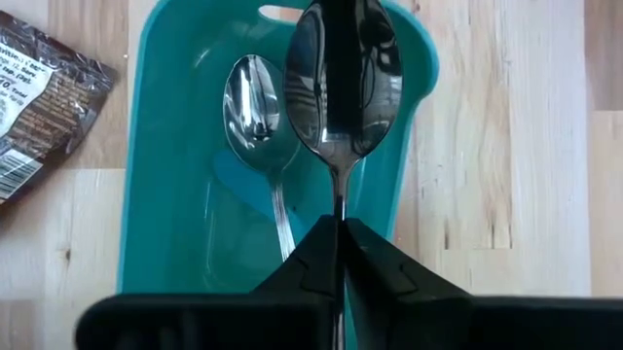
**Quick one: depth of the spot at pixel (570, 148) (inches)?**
7.0 inches.

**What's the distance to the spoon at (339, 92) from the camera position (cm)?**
9.6 centimeters.

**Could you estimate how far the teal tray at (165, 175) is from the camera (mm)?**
134 millimeters.

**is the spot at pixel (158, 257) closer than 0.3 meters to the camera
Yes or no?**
Yes.

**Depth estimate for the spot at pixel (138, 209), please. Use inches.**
4.7 inches.

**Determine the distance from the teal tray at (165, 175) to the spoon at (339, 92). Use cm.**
8.4 centimeters.

